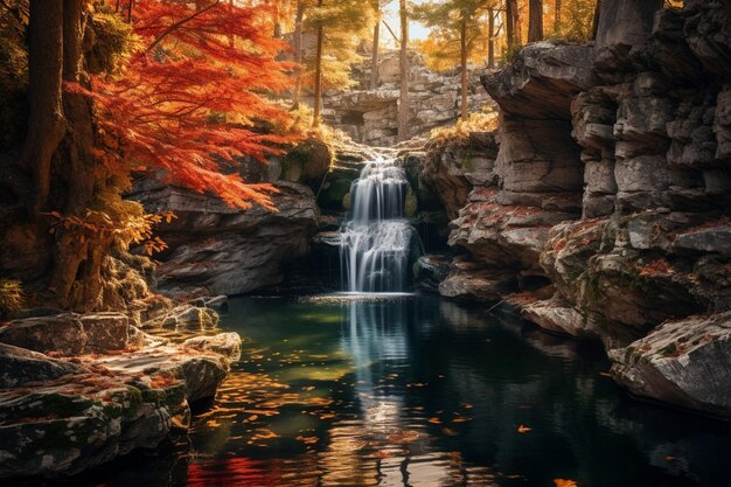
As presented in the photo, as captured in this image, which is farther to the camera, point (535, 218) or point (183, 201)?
point (183, 201)

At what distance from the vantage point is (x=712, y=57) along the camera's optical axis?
12.1 m

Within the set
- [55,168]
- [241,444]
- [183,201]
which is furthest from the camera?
[183,201]

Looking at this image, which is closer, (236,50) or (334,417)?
(334,417)

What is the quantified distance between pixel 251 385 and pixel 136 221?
386 cm

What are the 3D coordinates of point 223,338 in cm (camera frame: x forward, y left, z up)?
(1247, 302, -202)

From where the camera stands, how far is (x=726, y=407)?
9195 mm

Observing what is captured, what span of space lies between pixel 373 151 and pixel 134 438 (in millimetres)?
29272

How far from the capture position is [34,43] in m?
9.25

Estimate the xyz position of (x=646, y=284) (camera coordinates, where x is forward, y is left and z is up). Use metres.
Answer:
(12.34, -5.92, -0.86)

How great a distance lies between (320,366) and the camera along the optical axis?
1362 centimetres

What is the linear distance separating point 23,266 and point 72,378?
9.77ft

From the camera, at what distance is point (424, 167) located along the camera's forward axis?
30.4 meters

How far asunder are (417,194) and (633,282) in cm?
2013

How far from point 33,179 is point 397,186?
944 inches

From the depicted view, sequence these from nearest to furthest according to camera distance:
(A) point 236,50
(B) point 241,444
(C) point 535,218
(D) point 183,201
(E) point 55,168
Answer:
(B) point 241,444
(E) point 55,168
(A) point 236,50
(C) point 535,218
(D) point 183,201

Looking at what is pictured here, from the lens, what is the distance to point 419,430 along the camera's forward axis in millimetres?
8969

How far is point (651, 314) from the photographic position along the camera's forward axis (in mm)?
12602

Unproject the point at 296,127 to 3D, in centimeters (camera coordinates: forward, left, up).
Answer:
(2997, 356, 592)

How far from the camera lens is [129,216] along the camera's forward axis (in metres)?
10.6

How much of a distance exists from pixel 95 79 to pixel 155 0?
11.1ft

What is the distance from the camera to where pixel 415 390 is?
11477 millimetres

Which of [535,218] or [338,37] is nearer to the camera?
[535,218]
